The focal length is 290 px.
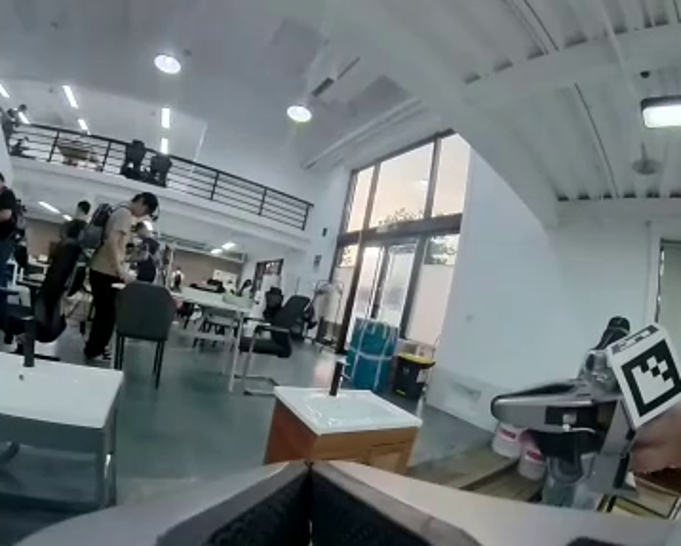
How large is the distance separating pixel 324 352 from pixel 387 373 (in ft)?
6.44

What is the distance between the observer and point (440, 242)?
4.68m

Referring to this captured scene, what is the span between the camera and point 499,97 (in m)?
1.72

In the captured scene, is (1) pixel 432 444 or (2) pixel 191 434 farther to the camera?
(1) pixel 432 444

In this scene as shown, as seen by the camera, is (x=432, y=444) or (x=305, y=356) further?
(x=305, y=356)

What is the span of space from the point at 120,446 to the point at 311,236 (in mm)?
6279

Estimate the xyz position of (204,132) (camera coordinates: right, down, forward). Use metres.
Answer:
(-2.936, -3.253, 5.844)

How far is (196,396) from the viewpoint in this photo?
1.90m

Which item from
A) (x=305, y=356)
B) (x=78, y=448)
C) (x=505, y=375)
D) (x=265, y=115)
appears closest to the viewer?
(x=78, y=448)

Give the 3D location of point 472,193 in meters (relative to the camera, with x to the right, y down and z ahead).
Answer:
(1.874, -1.165, 3.983)

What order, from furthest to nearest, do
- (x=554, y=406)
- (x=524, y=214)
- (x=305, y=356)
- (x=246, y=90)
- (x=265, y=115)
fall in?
(x=265, y=115) > (x=246, y=90) > (x=305, y=356) > (x=524, y=214) > (x=554, y=406)

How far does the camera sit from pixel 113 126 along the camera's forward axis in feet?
16.20

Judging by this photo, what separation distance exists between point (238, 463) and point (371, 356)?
7.912 ft

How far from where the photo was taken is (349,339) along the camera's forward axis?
18.203ft

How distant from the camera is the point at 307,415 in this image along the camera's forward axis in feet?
3.29

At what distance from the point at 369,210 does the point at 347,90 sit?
245.6 centimetres

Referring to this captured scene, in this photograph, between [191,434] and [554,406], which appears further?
[191,434]

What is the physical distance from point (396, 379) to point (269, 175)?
5429mm

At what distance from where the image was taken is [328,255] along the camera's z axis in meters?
6.63

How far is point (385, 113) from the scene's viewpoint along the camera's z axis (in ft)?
17.66

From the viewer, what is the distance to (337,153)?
669.4 centimetres

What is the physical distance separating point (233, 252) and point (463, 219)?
16.731ft

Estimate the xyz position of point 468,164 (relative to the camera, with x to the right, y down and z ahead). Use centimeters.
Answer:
(191.5, -164.8, 415.5)
